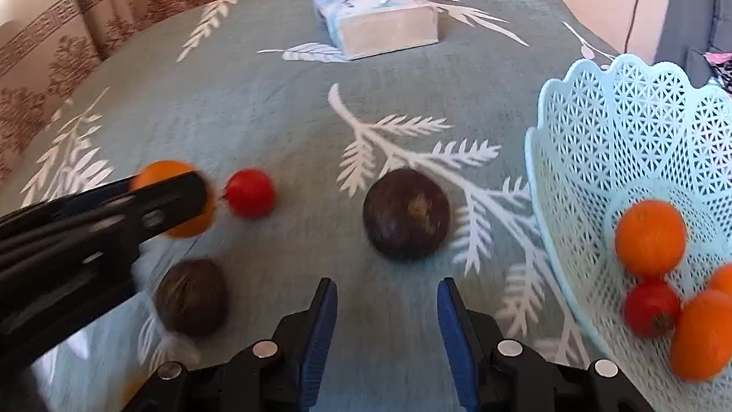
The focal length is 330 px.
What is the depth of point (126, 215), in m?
0.08
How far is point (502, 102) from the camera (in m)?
0.22
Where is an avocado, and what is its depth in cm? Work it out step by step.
Position in the image: (406, 212)
Edge pixels: (402, 169), (411, 261)
Size in pixels = √((411 - 402)² + (261 - 169)²) = 92 px
True size ≈ 4.1 cm
Depth = focal length × true size / size in pixels = 330 × 4.1 / 92 = 14.7 cm
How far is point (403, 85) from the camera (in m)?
0.23
